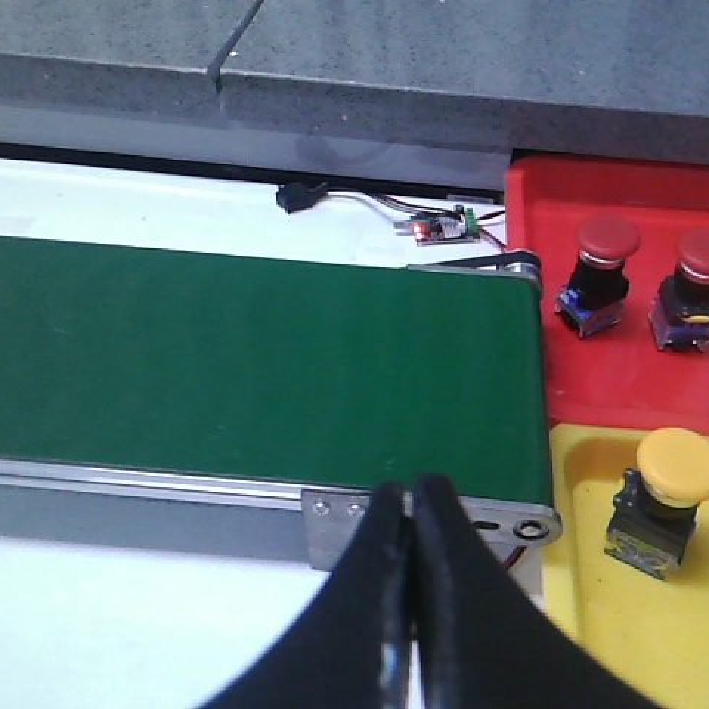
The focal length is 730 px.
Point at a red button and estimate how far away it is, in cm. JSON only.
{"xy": [607, 237], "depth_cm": 42.6}
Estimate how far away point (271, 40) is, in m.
0.559
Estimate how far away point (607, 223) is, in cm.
43.4
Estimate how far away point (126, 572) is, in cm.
36.2
